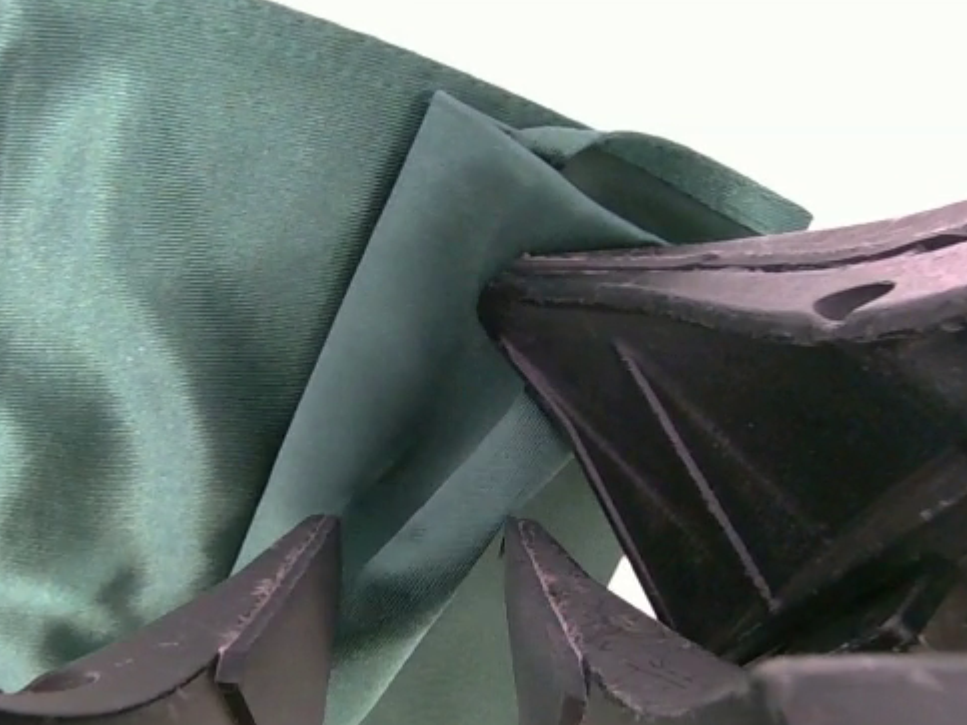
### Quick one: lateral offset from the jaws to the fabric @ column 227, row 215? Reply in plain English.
Just about 3.5 centimeters to the left.

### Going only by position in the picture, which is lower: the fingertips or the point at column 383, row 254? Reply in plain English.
In the picture, the fingertips appear lower than the point at column 383, row 254.

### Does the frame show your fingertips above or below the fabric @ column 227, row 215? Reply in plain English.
In the frame, the fingertips are below the fabric @ column 227, row 215.

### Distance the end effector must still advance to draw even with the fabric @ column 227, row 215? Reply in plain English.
The fabric @ column 227, row 215 is 4.0 centimeters ahead.

